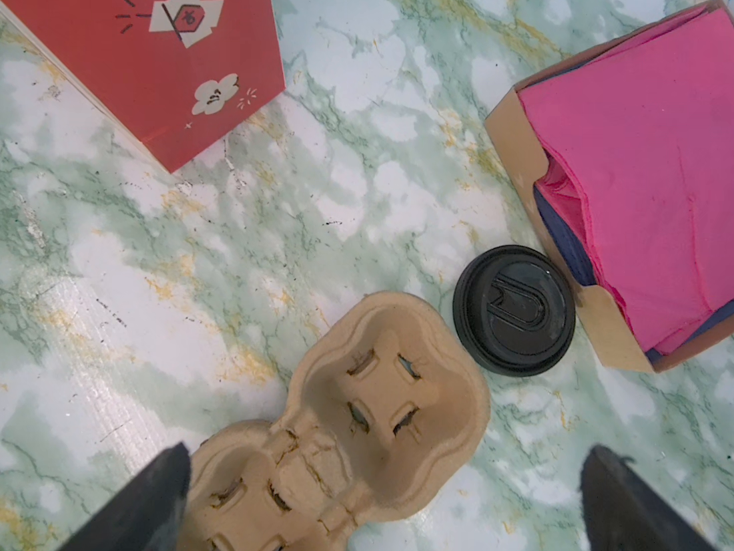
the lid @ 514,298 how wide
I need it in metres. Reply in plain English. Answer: About 0.089 m across.
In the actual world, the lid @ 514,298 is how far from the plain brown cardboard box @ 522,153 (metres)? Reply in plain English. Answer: Looks like 0.102 m.
